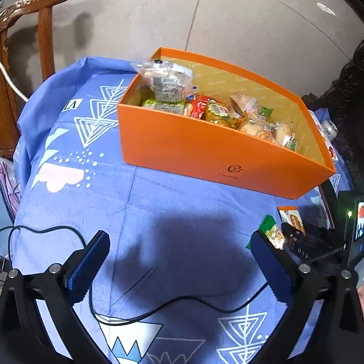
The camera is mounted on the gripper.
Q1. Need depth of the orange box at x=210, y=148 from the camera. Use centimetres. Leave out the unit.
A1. 20.4

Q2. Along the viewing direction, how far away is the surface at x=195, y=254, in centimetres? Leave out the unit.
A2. 21.8

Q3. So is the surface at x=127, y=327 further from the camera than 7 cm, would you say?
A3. Yes

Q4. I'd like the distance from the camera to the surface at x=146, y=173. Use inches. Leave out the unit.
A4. 10.2

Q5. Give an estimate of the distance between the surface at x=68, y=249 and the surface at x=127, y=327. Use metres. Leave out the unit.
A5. 0.129

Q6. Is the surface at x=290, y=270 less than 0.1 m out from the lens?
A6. Yes

